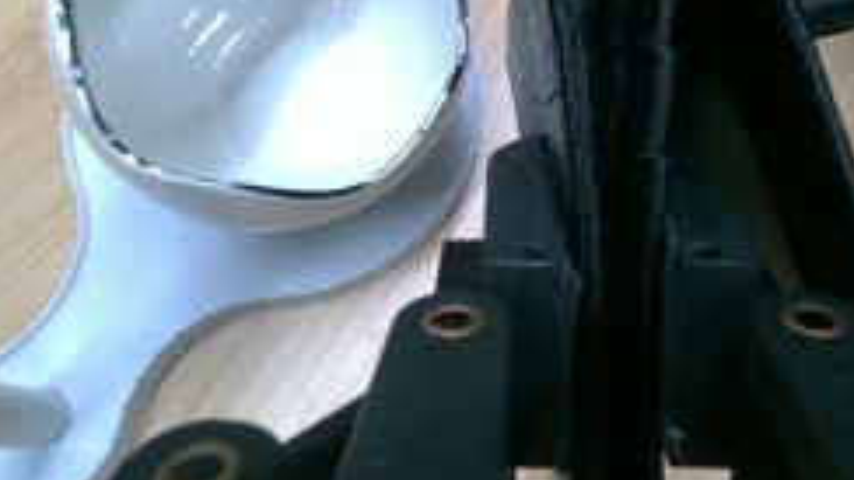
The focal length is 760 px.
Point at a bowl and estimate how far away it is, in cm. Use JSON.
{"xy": [260, 12], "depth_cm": 30.9}
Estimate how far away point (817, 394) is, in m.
0.061
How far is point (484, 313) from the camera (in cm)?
7.4
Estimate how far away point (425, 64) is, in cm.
29.0
